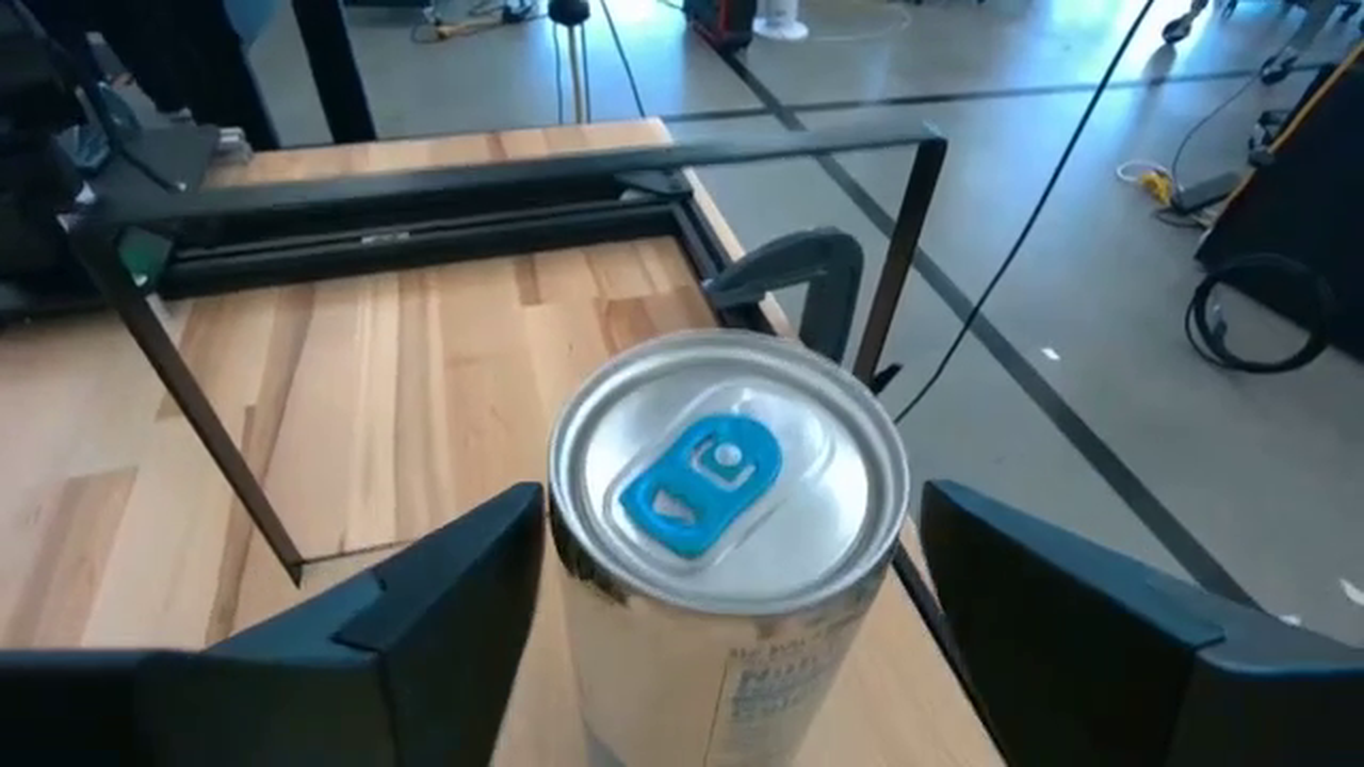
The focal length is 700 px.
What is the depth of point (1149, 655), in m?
0.062
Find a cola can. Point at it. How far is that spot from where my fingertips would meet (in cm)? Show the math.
Where the fingertips would meet: at (743, 505), depth ≈ 10.9 cm
Cola can: at (732, 467), depth ≈ 10.1 cm
Ahead = object depth - fingertip depth = 10.1 - 10.9 = -0.8 cm
Right of the fingertips ≈ -0.2 cm
Down from the fingertips ≈ -0.7 cm
Distance = sqrt(ahead^2 + right^2 + down^2) = sqrt((-0.8)^2 + (-0.2)^2 + (-0.7)^2) = 1.1 cm
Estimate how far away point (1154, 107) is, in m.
2.840
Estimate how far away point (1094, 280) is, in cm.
194.0
